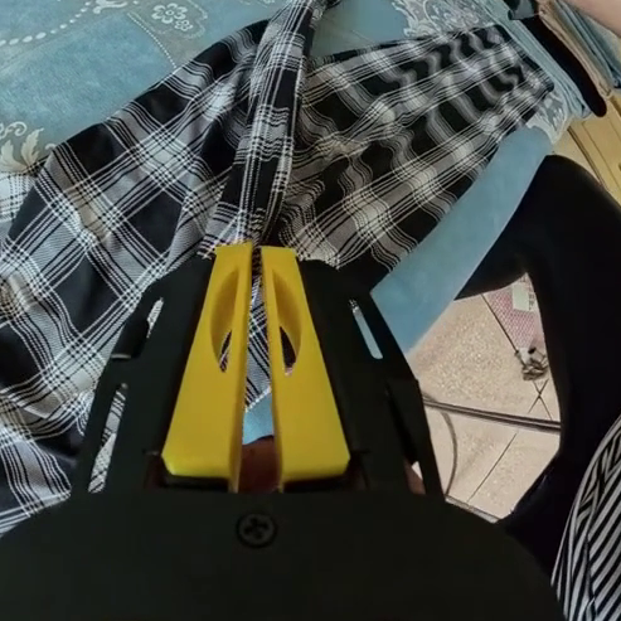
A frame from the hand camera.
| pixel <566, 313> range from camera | 47cm |
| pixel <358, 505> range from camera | 6cm |
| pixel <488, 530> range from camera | 5cm |
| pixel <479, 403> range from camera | 125cm |
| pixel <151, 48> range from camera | 31cm |
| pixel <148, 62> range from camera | 31cm |
